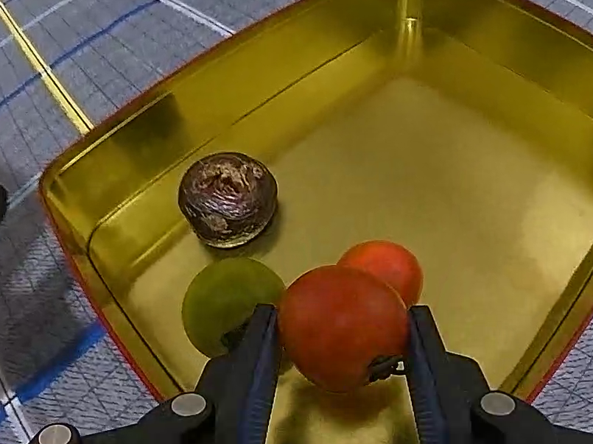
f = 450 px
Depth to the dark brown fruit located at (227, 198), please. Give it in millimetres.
Its depth is about 171 millimetres.
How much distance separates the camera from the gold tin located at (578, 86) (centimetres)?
The depth is 21.3 centimetres.
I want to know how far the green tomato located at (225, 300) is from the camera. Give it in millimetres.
Its depth is about 139 millimetres.
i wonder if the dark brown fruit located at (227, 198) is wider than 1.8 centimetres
yes
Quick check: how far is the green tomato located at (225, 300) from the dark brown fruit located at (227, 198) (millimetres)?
46 millimetres
